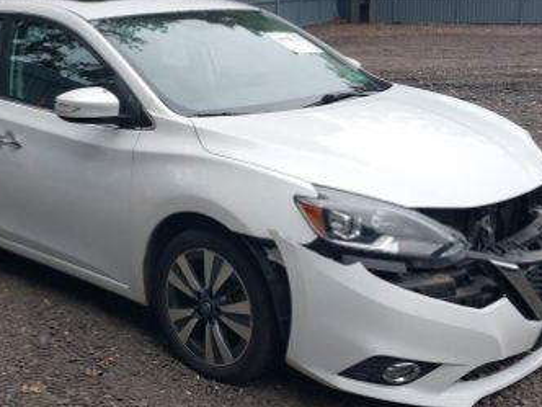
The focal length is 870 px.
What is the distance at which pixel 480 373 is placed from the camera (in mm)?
3625

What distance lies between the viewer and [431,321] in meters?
3.28

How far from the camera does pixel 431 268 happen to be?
3298 mm

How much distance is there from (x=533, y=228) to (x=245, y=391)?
4.53 ft

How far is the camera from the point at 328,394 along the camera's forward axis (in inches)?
146

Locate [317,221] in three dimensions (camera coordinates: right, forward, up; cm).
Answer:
(17, 333, -7)

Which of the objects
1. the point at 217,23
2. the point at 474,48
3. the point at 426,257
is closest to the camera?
the point at 426,257

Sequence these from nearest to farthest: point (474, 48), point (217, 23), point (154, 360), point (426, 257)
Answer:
point (426, 257) < point (154, 360) < point (217, 23) < point (474, 48)

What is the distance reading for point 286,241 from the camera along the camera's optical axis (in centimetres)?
338

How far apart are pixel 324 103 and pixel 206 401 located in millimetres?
1601

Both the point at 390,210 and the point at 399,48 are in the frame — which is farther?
the point at 399,48

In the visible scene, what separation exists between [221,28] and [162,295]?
5.43 ft

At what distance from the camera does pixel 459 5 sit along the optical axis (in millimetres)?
28195

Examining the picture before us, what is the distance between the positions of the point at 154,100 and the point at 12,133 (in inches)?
38.0

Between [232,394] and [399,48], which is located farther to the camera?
[399,48]

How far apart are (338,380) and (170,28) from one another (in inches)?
84.3

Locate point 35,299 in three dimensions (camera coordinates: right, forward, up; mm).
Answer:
(-1293, 4686, -529)

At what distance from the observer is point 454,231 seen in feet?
11.1

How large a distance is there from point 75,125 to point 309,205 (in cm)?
145

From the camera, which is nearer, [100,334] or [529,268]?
[529,268]

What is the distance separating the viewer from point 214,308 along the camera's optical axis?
371 cm

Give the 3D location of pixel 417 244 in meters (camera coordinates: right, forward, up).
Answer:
(0.54, 3.30, -0.15)

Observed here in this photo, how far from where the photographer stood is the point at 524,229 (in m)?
3.75
